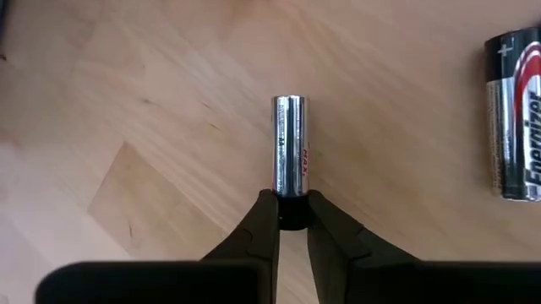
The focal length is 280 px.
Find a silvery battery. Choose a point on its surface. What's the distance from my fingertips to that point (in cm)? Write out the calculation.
Where the fingertips would meet: at (298, 202), depth ≈ 11.0 cm
Silvery battery: at (290, 105), depth ≈ 9.1 cm
Ahead = object depth - fingertip depth = 9.1 - 11.0 = -1.9 cm
Right of the fingertips ≈ -0.4 cm
Down from the fingertips ≈ -3.5 cm
Straight-line distance = √(ahead² + right² + down²) = √((-1.9)² + (-0.4)² + (-3.5)²) = 4.0 cm
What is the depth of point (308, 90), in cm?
9.4
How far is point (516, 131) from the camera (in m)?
0.075
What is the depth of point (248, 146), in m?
0.102
